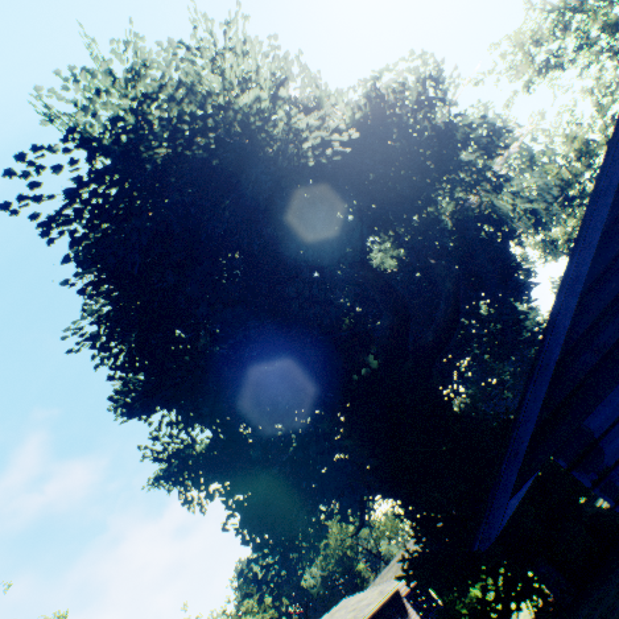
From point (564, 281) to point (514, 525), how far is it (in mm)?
13244

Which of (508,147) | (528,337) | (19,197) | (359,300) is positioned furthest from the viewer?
(359,300)

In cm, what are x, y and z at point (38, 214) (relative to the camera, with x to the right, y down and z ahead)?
(-832, -294, 1260)

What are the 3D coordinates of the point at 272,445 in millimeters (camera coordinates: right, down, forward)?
(-1869, 6569, 20866)

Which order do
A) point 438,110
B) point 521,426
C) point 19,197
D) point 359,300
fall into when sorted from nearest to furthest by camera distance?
point 521,426 → point 19,197 → point 438,110 → point 359,300

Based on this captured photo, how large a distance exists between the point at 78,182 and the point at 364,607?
33.9 m

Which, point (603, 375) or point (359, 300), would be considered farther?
point (359, 300)

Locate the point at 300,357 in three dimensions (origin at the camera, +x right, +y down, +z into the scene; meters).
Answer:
(-0.49, 2.13, 19.52)

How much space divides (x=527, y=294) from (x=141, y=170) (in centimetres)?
1926

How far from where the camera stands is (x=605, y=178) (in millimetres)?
4695

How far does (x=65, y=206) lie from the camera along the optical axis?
41.4 feet

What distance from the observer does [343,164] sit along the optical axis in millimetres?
18678

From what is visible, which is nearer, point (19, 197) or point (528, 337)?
point (19, 197)

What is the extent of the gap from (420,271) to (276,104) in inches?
566

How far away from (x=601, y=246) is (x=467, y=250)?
20360 millimetres

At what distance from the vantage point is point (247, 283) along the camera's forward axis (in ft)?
55.6

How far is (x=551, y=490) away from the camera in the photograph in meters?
15.7

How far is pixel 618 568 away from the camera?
14180 millimetres

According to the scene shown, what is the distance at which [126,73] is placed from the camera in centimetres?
1718

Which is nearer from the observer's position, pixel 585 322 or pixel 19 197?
pixel 585 322

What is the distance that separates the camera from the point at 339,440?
19274mm

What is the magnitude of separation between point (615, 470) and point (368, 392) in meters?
14.5

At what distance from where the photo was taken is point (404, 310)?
18.5 metres
